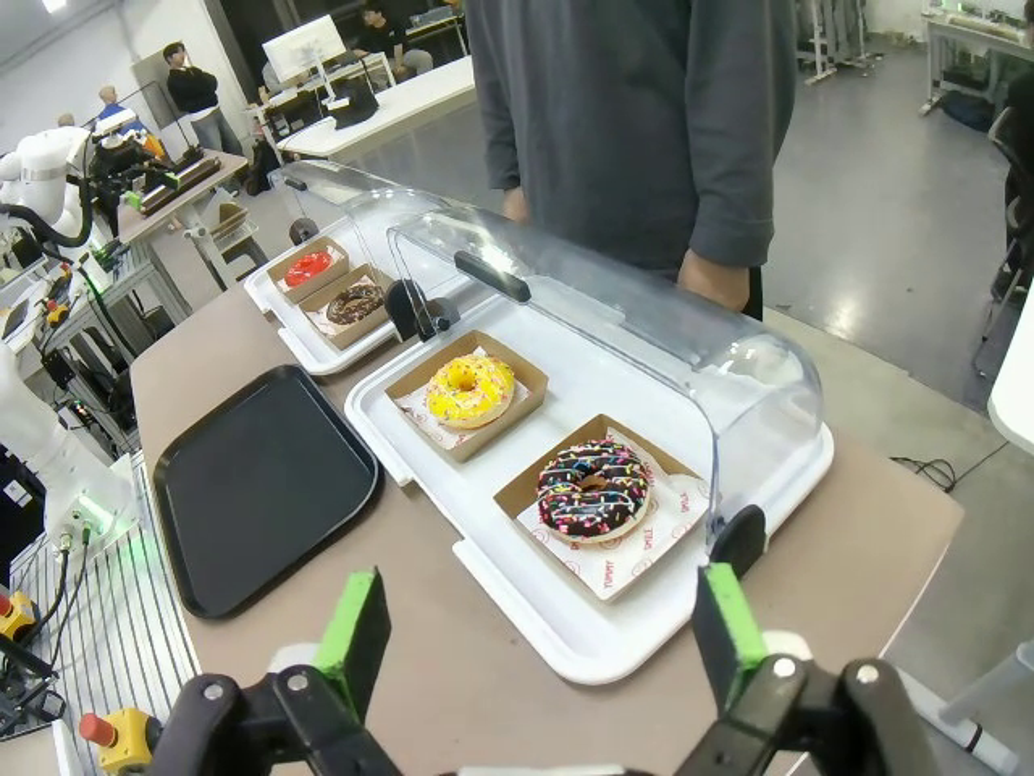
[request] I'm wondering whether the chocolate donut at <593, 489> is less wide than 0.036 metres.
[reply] No
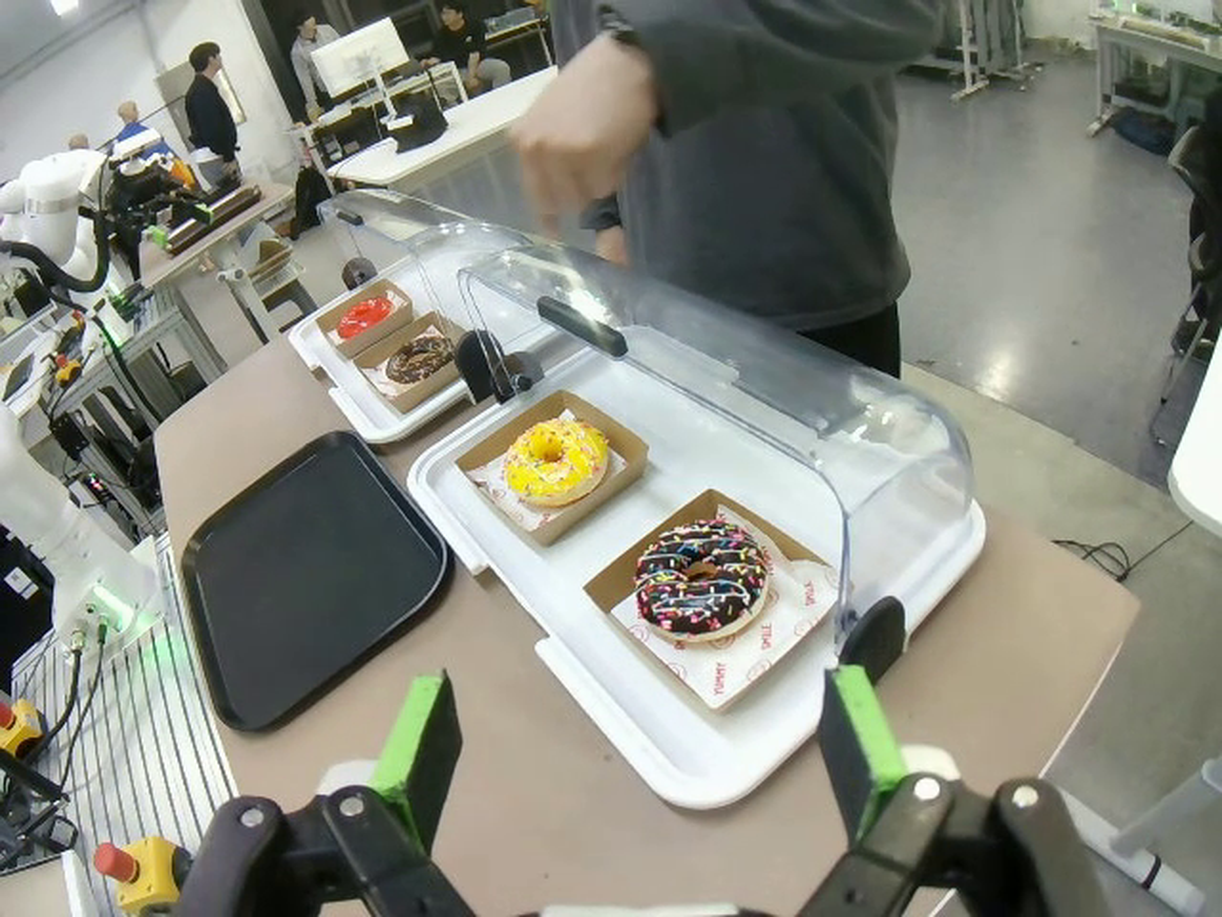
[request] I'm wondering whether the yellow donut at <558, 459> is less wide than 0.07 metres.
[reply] No
